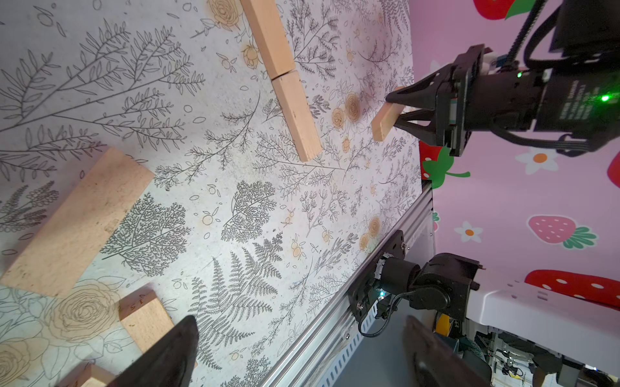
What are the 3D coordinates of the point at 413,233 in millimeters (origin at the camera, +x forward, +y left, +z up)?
(528, -273, -75)

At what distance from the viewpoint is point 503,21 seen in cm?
37.7

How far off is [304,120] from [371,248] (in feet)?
0.868

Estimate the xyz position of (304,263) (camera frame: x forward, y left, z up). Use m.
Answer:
(0.289, -0.004, -0.078)

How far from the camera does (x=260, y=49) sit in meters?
0.217

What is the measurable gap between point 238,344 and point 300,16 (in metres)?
0.349

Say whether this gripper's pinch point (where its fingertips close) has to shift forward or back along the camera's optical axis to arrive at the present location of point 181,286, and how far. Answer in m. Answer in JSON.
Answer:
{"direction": "forward", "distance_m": 0.094}

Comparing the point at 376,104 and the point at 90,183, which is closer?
the point at 90,183

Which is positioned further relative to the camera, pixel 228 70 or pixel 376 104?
pixel 376 104

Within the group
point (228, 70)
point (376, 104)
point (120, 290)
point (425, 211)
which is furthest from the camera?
point (425, 211)

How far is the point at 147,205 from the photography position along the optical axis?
16.8cm

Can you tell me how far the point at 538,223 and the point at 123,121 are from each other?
0.715m

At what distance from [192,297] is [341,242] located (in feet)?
0.715

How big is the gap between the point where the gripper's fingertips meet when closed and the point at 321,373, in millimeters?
310

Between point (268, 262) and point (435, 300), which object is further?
point (435, 300)

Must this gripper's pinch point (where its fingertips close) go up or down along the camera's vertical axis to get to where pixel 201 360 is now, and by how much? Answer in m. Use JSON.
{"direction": "down", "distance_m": 0.093}

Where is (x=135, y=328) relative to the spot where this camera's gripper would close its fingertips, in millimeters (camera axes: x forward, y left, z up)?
(62, 121, -37)

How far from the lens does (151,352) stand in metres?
0.072

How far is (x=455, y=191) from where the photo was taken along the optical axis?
0.555 metres

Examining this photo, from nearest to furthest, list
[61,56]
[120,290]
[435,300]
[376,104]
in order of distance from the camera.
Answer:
1. [61,56]
2. [120,290]
3. [435,300]
4. [376,104]

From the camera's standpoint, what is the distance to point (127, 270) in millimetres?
163

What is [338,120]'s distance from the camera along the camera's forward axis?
30.8 centimetres

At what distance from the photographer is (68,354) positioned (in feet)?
0.476

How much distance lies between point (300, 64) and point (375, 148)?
19.3 cm

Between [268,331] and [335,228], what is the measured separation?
15.6 cm

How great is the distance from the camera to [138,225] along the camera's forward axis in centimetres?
16.5

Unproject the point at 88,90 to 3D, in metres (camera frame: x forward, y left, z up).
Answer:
(0.140, 0.138, 0.068)
